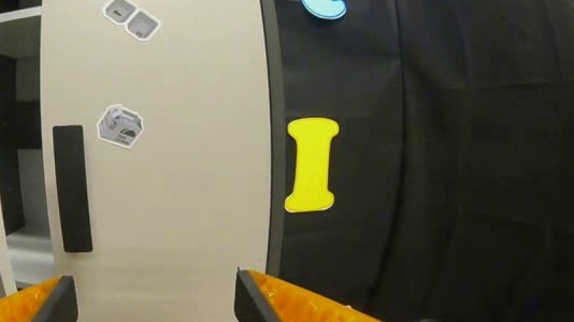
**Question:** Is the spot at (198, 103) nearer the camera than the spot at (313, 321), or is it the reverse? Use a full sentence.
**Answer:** Looking at the spot at (198, 103) and the spot at (313, 321), the camera sits closer to the spot at (313, 321).

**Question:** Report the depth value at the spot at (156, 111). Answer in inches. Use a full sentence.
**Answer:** In camera coordinates, the spot at (156, 111) has a depth of 14.0 inches.

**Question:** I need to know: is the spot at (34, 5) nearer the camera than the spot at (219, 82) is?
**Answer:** No

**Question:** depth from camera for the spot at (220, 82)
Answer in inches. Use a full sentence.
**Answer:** The camera is separated from the spot at (220, 82) by 15.2 inches.

